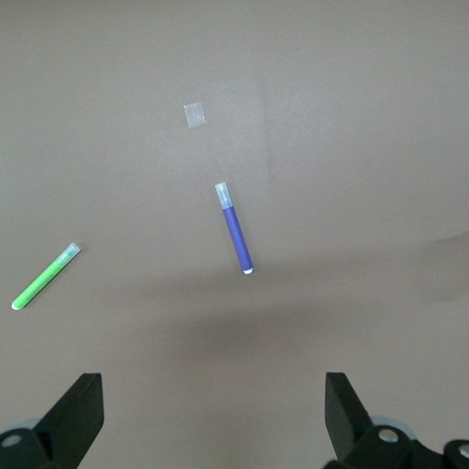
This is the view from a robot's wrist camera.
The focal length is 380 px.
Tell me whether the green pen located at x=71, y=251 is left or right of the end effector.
I'm going with left.
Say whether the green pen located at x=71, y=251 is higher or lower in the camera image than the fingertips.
The green pen located at x=71, y=251 is higher in the camera image.
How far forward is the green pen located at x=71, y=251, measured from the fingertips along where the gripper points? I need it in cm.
37.5 centimetres along the approach axis.
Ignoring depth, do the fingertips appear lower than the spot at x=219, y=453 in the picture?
Nope.
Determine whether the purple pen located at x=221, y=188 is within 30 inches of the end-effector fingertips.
Yep.
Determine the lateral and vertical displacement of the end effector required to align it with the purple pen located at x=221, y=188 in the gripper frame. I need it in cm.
Move 1.4 centimetres to the left and 10.0 centimetres up.
